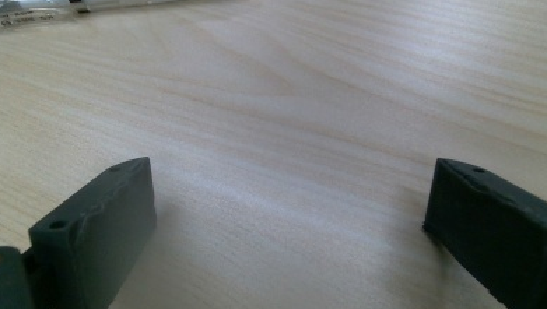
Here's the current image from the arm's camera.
1. What's the distance to pixel (486, 134) from the camera position (centimeters)? Round it. Write numbers in words.
Twelve centimetres
2. The pen at pixel (100, 2) and pixel (147, 189): which is further from the camera?
The pen at pixel (100, 2)
3. Estimate the camera's range to pixel (123, 248). Report lengths in centimeters. Round it. Write numbers in words.
Seven centimetres
4. Is pixel (56, 78) out past 6 centimetres from the camera? True or false?
True
5. Does pixel (428, 94) lie beyond 27 centimetres of the camera? True or false?
False
